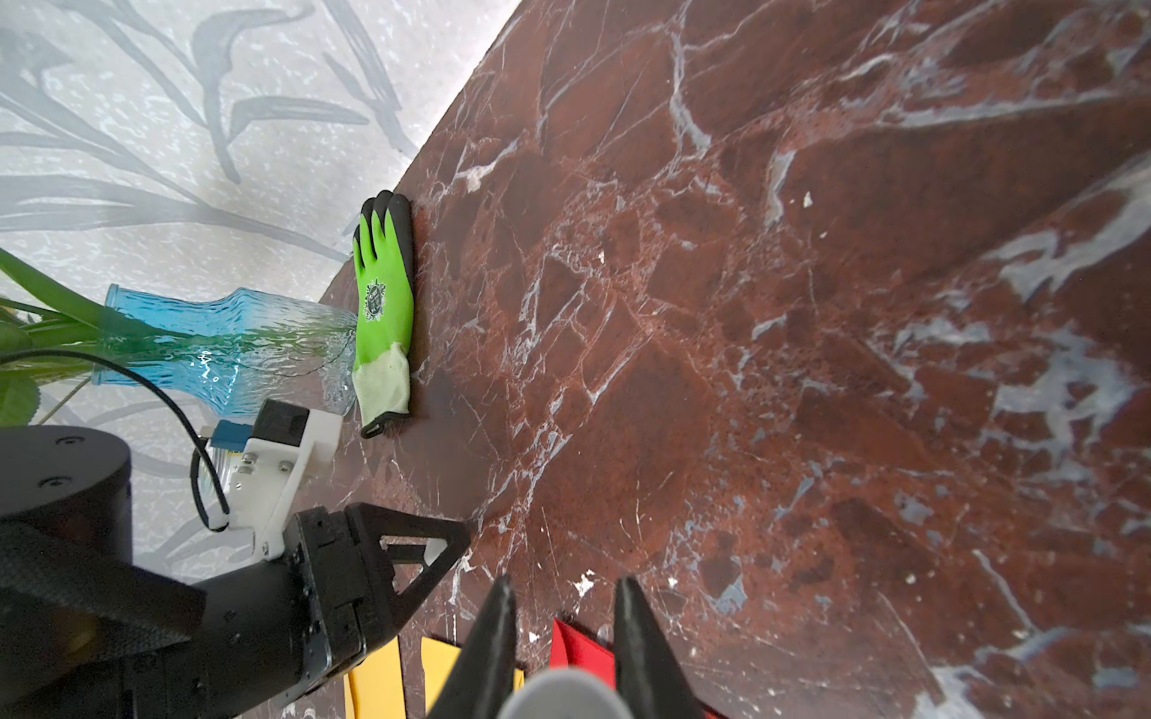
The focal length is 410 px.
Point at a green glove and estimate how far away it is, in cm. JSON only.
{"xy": [381, 248], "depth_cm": 40.7}
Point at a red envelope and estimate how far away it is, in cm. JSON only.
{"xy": [577, 650], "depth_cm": 20.6}
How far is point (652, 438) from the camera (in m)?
0.197
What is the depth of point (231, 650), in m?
0.168
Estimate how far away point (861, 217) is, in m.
0.150
